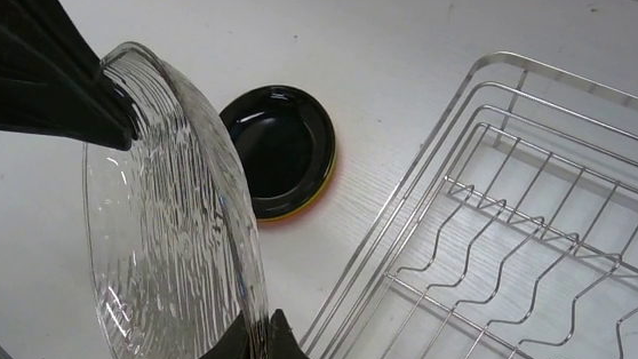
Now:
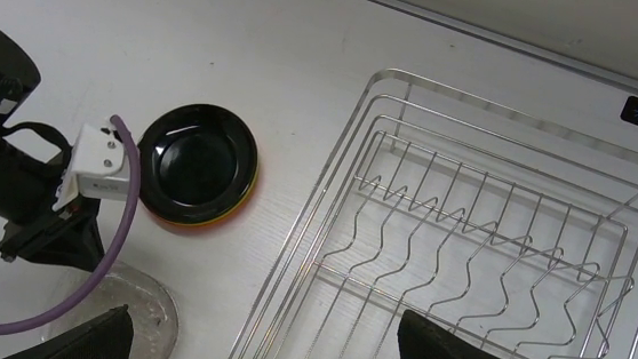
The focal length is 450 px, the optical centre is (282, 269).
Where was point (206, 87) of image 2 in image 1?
[287, 64]
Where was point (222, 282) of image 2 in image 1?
[287, 284]
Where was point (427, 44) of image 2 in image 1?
[558, 9]
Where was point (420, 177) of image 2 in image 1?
[528, 180]
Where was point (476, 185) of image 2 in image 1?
[602, 195]
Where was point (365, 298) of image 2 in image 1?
[443, 319]
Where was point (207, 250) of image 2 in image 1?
[275, 248]
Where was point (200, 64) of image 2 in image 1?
[283, 37]
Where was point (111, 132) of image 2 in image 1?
moved
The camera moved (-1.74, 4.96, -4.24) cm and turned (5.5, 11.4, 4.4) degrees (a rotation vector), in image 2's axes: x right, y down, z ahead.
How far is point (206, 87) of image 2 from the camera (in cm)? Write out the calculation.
Match in image 1: (287, 64)
Lens distortion: small
Corrected for the turn = (287, 64) rotated by (-5.5, -11.4, -4.4) degrees = (184, 114)
Shift in y = 114 − 87 = 27 px
Pixels from centre = 114 − 269 = -155 px
Depth = (focal length × move down − pixels from centre × move ahead) / shift = (450 × 4.96 − (-155) × (-4.24)) / 27 = (2232 − 657.2) / 27 = 1574.8 / 27 = 58.3 cm
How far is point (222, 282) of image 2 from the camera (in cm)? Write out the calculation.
Match in image 1: (287, 284)
Lens distortion: small
Corrected for the turn = (287, 284) rotated by (-5.5, -11.4, -4.4) degrees = (199, 331)
Shift in y = 331 − 282 = 49 px
Pixels from centre = 331 − 269 = 62 px
Depth = (focal length × move down − pixels from centre × move ahead) / shift = (450 × 4.96 − 62 × (-4.24)) / 49 = (2232 − (-262.88)) / 49 = 2494.88 / 49 = 50.9 cm
